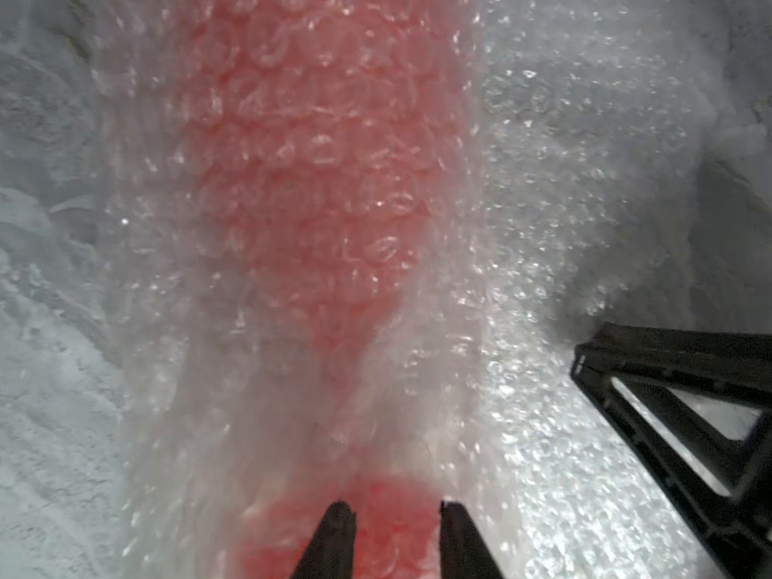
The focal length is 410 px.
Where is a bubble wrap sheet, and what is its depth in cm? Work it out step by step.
Position in the image: (592, 498)
Edges: (115, 321), (686, 292)
Size in the image = √((686 − 115)² + (321 − 292)²) = 572 px
Physical size ≈ 24.2 cm
Distance = focal length × physical size / size in the image = 410 × 24.2 / 572 = 17.3 cm
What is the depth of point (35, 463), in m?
0.146
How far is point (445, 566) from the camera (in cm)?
8.9
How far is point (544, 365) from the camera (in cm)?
18.0
